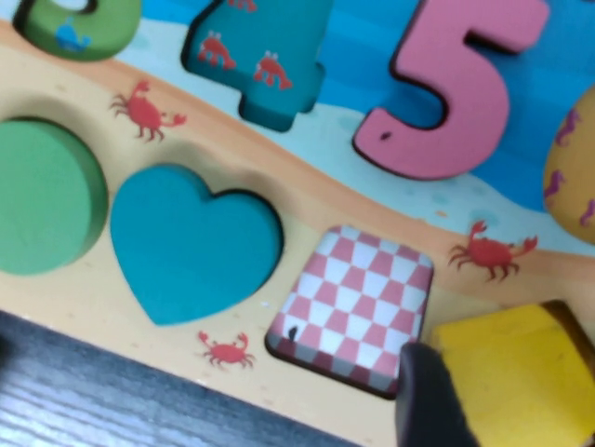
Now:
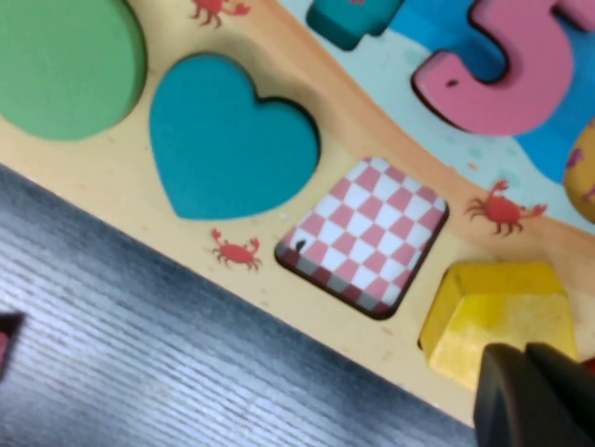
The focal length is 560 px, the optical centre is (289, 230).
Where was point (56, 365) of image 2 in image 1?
out of view
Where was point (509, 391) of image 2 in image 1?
on the gripper
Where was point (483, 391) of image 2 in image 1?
on the gripper
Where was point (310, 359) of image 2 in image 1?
out of view
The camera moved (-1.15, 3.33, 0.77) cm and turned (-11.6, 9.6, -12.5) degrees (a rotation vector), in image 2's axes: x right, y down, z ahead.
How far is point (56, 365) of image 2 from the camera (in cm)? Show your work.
In image 1: out of view, so can't triangulate
Estimated depth ≈ 15.5 cm
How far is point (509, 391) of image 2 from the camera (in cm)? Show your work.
In image 1: it moves with the camera, so can't triangulate
Estimated depth ≈ 9.2 cm
